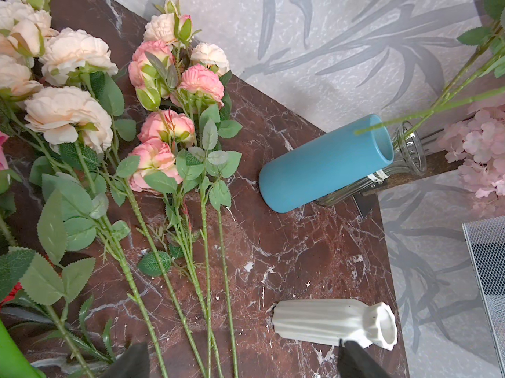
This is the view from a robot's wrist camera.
Input: Should the end effector go left or right so it's aligned with the blue vase at (340,157)?
Output: right
Input: How far forward, along the gripper's axis, is the blue vase at (340,157) from the tips of the jaws? A rough figure will do.
Output: 29 centimetres
Input: Find the left/right offset of the white ribbed vase at (318,321) relative to the tips of the gripper. A rough figure will do.
Output: right by 11 centimetres
Input: Along the approach direction, how far is the white ribbed vase at (318,321) past the fingertips? A rough figure will do.
Output: 19 centimetres
